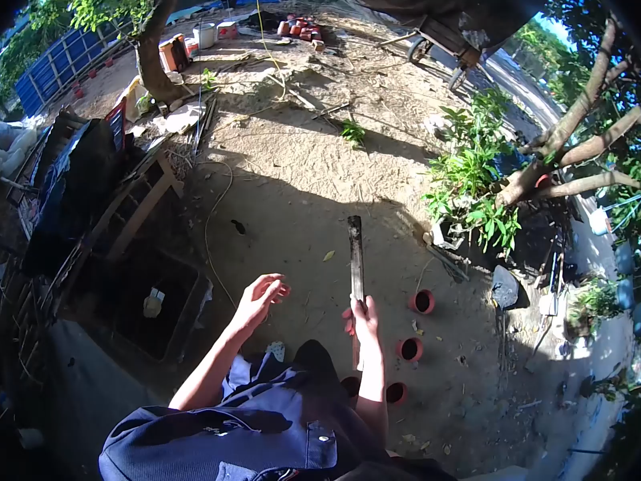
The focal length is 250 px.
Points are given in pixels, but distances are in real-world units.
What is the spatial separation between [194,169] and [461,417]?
2.820 metres

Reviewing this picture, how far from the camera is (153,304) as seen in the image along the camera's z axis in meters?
0.985

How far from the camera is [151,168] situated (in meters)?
1.084

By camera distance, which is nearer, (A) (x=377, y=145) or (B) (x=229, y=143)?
(B) (x=229, y=143)

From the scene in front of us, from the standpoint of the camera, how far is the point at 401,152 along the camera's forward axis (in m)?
2.038

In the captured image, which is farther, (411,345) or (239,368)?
(411,345)

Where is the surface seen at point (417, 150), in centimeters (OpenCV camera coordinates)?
(86.7, -80.7, 199.1)

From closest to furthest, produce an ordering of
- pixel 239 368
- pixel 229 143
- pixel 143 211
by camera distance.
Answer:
pixel 239 368 → pixel 143 211 → pixel 229 143

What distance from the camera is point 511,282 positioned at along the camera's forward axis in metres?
1.668

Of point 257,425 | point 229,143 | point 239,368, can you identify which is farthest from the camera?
point 229,143

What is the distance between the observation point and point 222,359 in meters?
0.414

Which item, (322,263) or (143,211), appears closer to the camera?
(143,211)

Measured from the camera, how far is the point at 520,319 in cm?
171.7

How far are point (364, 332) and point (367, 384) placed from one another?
116mm

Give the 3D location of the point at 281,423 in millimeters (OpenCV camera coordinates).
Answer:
(-52, 249, 266)

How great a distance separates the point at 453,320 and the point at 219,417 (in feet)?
5.839

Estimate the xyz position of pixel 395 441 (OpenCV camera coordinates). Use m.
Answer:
(0.528, 1.367, 1.210)

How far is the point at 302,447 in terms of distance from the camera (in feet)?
0.667

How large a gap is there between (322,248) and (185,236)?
36.24 inches

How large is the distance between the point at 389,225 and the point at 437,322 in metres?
0.791

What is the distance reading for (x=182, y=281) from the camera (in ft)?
3.749

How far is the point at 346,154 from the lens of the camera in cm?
190.3

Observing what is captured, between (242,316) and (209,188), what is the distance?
1447mm
